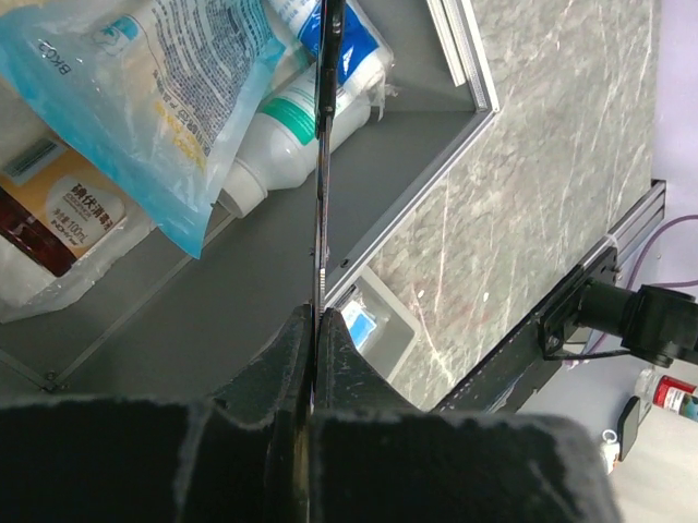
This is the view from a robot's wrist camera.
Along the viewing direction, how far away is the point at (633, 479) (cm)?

About 119.1 cm.

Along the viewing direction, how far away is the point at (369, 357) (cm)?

About 39.6 cm.

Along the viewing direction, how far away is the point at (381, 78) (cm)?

About 24.1 cm.

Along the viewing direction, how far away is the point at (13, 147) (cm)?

About 18.6 cm.

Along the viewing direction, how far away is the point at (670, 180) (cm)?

About 75.9 cm.

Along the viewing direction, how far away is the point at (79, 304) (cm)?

About 23.8 cm.

